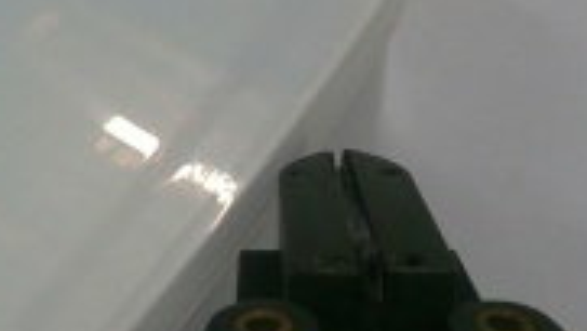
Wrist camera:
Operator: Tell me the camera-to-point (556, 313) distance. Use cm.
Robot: 14.8 cm.
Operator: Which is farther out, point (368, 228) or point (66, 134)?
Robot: Point (66, 134).
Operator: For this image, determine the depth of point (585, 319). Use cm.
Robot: 14.7 cm.
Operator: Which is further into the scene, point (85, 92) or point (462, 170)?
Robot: Point (85, 92).
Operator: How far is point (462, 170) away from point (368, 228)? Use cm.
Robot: 8.1 cm.
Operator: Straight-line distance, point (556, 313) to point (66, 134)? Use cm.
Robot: 12.8 cm.
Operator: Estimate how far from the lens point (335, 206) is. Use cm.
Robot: 9.7 cm.
